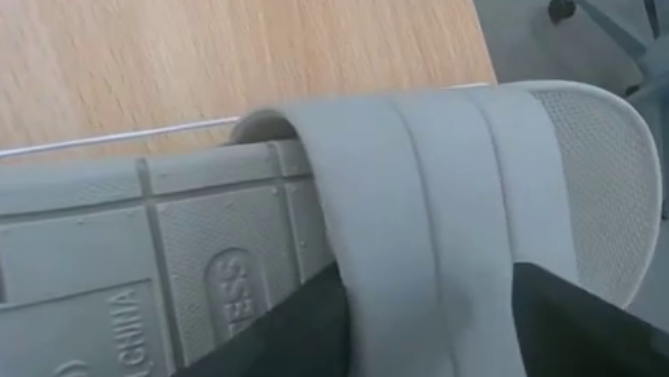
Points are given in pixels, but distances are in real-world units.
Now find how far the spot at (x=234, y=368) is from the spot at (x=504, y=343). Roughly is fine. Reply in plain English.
The estimated distance from the spot at (x=234, y=368) to the spot at (x=504, y=343) is 3 in.

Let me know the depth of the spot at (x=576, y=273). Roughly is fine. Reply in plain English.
From the viewpoint of this photo, the spot at (x=576, y=273) is 5 in away.

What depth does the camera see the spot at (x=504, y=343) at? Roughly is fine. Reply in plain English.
The spot at (x=504, y=343) appears at a camera distance of 4 in.

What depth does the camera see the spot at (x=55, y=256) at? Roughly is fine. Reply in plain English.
Measured from the camera, the spot at (x=55, y=256) is 3 in away.

